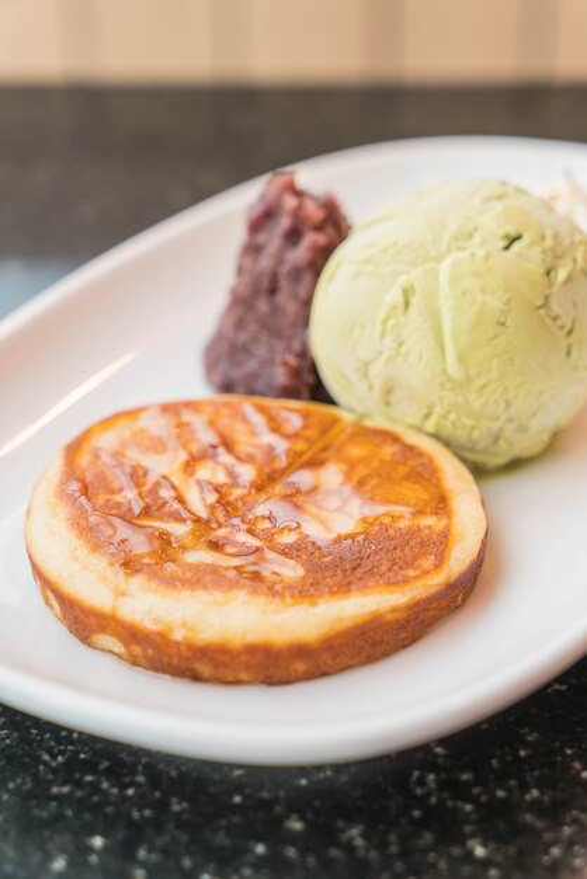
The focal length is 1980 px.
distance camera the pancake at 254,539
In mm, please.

407 millimetres

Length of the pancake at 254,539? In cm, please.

9.4 centimetres

